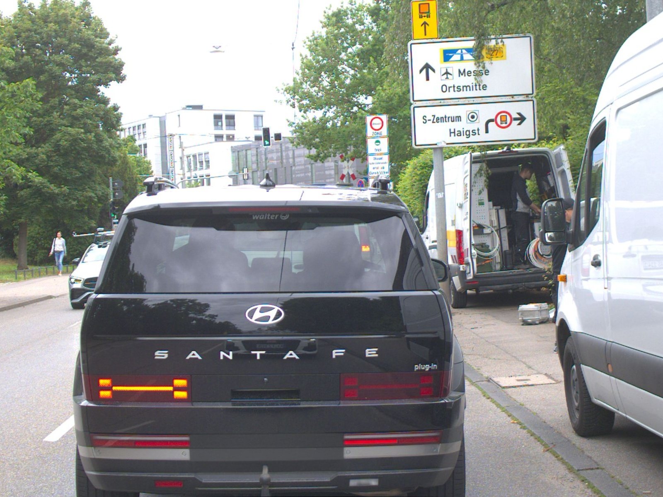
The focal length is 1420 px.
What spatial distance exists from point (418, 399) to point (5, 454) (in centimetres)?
441

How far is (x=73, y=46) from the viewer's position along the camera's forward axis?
58.6 meters

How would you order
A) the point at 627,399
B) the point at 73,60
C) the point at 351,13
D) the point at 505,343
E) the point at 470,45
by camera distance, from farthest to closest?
the point at 351,13 > the point at 73,60 > the point at 470,45 > the point at 505,343 > the point at 627,399

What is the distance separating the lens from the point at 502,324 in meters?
20.1

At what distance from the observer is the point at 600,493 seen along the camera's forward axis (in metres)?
8.05

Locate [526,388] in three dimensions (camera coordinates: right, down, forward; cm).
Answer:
(178, 126, 1294)

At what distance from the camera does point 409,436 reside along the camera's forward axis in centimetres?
614

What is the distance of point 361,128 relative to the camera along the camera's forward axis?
61.5m

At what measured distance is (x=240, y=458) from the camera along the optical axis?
6.06 meters

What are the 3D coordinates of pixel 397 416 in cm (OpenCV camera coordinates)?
(28, 71, 609)

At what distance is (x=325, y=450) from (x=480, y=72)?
1730 cm

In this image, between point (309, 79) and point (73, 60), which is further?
point (309, 79)

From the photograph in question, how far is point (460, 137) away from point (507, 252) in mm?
2047

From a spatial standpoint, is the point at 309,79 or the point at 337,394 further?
the point at 309,79

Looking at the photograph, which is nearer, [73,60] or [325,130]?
[73,60]

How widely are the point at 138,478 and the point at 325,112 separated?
56.5m

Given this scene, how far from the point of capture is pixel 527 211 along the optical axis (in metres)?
23.3

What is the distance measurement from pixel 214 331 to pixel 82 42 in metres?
54.3

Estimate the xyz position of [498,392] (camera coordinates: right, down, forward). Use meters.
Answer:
(1.51, 1.29, 12.88)

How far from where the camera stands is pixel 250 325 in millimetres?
5943

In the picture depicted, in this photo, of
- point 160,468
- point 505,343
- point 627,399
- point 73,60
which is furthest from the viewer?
point 73,60

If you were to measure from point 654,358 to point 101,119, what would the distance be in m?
52.3

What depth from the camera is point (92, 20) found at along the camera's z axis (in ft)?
194
